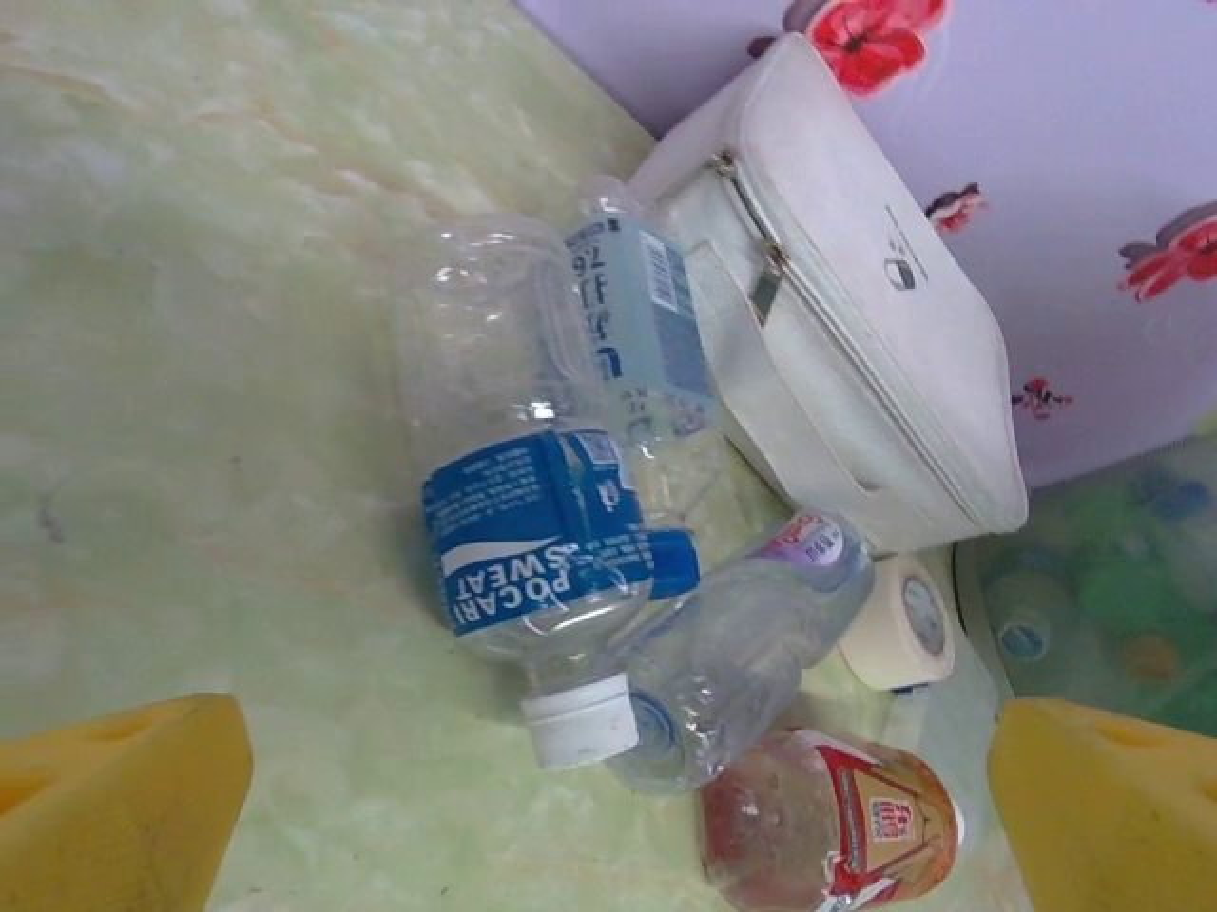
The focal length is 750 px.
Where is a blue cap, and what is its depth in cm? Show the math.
Pixel: (677, 570)
Opposite edges: (673, 528), (675, 595)
Size in the image = √((675 − 673)² + (595 − 528)²) = 67 px
Physical size ≈ 2.3 cm
Distance from the camera = focal length × physical size / size in the image = 750 × 2.3 / 67 = 25.7 cm
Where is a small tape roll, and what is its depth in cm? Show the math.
Pixel: (898, 645)
Opposite edges: (880, 560), (906, 687)
Size in the image = √((906 − 880)² + (687 − 560)²) = 130 px
Physical size ≈ 6.7 cm
Distance from the camera = focal length × physical size / size in the image = 750 × 6.7 / 130 = 38.7 cm
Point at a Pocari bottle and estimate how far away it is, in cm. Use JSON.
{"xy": [542, 551], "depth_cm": 19.7}
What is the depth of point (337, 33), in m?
0.295
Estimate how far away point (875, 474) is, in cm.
35.9
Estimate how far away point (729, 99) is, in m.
0.361
